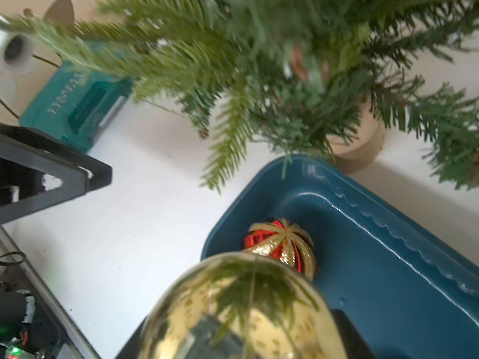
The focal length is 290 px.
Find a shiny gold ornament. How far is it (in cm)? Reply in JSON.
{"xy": [243, 357], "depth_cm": 6.1}
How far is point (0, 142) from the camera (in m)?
0.169
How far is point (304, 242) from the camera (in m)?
0.258
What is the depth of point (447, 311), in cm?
24.1
